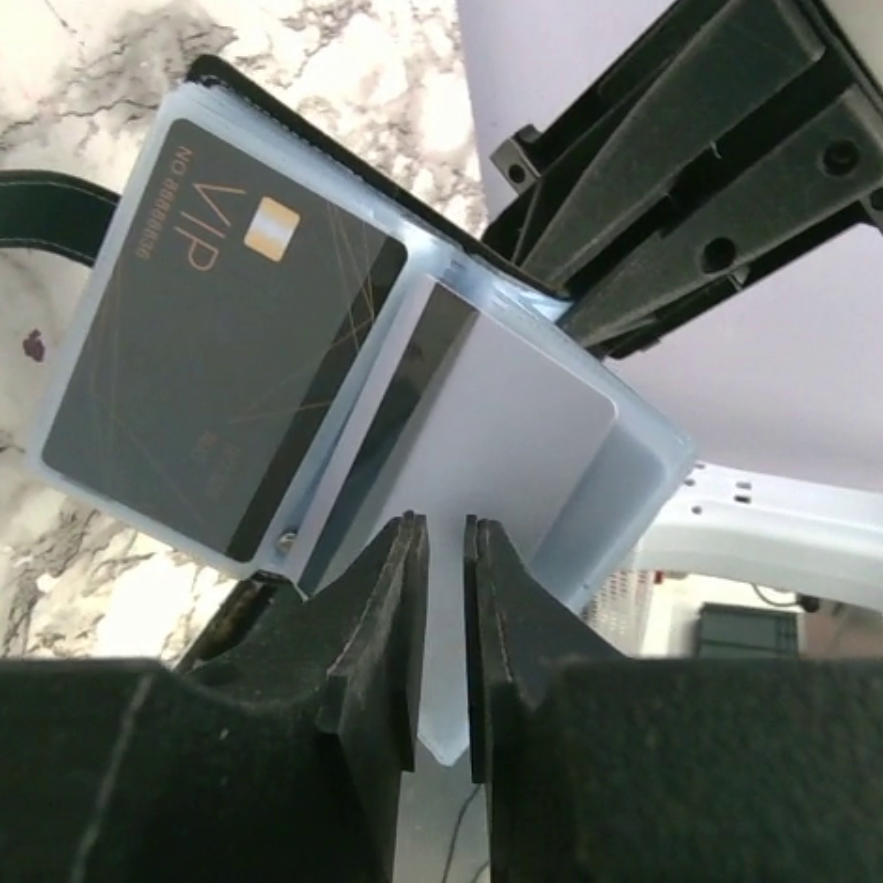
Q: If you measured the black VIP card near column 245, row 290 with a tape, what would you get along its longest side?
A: Roughly 8.2 cm.
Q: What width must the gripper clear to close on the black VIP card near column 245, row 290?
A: Roughly 5.3 cm.
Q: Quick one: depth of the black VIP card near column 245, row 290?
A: Roughly 15.1 cm.
